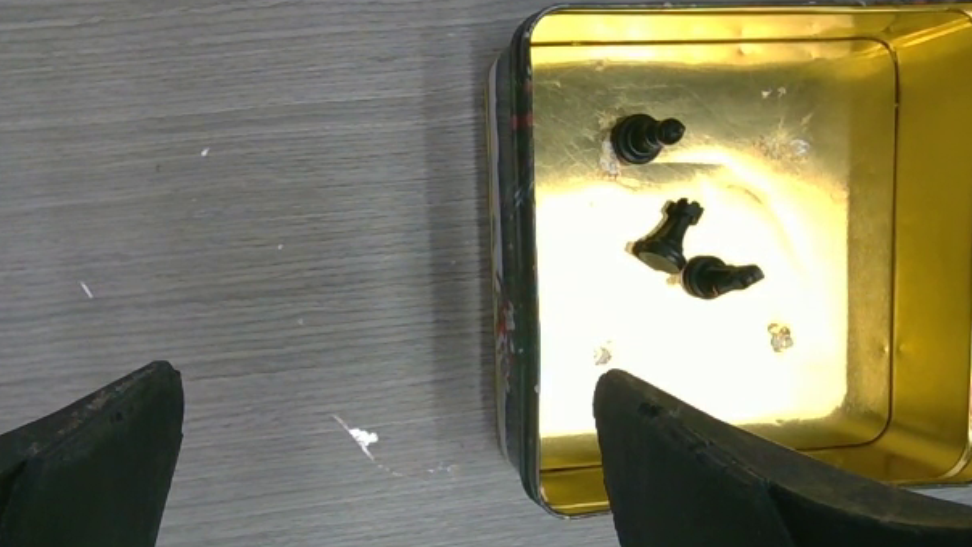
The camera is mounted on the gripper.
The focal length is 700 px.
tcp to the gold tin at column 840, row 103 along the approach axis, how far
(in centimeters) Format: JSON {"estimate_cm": 15.9}
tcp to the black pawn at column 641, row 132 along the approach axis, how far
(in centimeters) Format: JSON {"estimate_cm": 13.6}
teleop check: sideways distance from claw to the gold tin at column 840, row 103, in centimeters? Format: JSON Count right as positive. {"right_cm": 18.3}
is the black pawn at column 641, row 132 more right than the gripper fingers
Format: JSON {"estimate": true}
